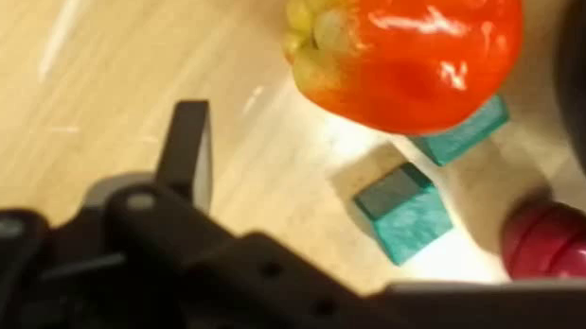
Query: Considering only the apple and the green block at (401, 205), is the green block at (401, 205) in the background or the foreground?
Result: the background
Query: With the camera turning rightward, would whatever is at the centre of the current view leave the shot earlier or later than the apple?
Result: earlier
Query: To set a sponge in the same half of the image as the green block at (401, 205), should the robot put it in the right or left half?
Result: right
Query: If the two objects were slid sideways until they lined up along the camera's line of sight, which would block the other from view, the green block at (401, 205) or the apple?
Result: the apple
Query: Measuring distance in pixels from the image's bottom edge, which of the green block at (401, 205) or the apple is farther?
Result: the apple
